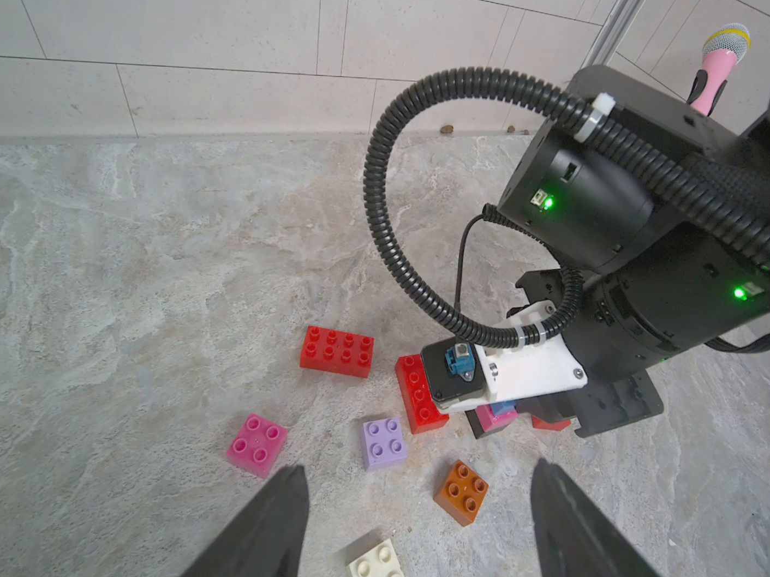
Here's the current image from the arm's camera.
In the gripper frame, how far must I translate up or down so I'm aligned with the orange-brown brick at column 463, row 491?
down: 18.6 cm
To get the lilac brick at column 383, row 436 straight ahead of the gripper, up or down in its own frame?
down
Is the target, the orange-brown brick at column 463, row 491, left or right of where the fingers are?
right
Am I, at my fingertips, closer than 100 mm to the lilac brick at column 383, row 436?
no
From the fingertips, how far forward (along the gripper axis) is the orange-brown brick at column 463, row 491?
11.9 cm
